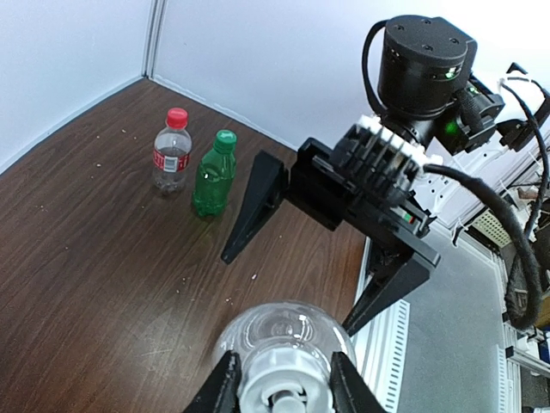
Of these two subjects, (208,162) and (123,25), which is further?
(123,25)

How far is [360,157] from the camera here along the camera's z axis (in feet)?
0.356

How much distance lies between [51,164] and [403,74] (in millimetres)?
580

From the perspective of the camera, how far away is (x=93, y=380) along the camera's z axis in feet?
0.889

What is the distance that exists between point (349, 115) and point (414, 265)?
1.857 feet

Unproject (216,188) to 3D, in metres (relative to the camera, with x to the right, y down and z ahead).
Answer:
(-0.103, -0.042, 0.437)

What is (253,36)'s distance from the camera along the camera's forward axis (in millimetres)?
590

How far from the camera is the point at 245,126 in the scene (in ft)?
2.264

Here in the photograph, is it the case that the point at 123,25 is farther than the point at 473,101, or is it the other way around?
the point at 123,25

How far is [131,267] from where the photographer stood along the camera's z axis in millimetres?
386

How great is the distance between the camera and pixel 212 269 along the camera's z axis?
43.6 cm

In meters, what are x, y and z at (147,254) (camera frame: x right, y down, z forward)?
(-0.208, 0.060, 0.408)

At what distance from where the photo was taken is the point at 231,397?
0.247 feet

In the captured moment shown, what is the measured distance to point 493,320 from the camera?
601 millimetres

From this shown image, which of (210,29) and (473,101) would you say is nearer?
(473,101)

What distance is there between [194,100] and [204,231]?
15.90 inches

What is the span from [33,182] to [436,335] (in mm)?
838
